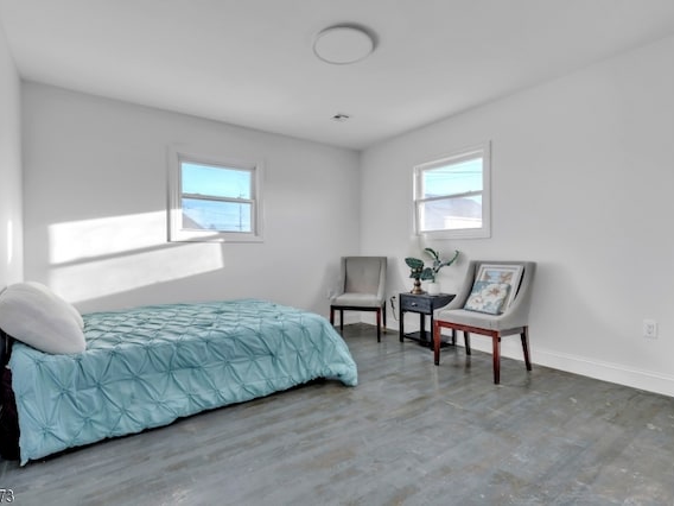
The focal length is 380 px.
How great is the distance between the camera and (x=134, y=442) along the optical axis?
6.44 feet

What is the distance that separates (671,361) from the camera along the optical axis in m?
2.57

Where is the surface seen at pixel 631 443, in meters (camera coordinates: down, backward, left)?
(0.96, -1.95, -1.48)

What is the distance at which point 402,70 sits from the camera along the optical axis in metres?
2.95

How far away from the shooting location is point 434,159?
4.15 meters

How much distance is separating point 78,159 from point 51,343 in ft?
6.58

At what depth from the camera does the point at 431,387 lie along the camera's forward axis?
8.92 feet

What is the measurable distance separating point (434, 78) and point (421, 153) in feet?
4.09

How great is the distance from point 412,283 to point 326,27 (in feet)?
9.31

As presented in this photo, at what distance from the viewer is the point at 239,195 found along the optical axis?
4.23 meters

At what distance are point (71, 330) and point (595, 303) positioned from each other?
349 cm

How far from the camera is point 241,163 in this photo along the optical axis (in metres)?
4.18

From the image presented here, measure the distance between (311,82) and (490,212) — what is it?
2.01 metres

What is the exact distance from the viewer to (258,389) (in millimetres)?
2481

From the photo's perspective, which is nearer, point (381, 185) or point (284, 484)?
point (284, 484)

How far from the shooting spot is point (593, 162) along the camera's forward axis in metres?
2.94

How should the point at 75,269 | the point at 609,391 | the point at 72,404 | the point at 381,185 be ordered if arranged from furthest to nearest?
the point at 381,185 → the point at 75,269 → the point at 609,391 → the point at 72,404

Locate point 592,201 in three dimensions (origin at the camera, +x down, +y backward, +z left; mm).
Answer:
(-393, -2946, -1944)

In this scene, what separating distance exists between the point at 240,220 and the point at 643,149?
3.59 meters

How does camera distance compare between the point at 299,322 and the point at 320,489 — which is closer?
the point at 320,489

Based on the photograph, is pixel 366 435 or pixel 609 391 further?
pixel 609 391

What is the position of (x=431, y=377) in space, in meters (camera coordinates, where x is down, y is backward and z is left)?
(0.95, -2.94, -0.72)

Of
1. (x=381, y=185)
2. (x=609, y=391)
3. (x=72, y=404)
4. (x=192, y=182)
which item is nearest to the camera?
(x=72, y=404)
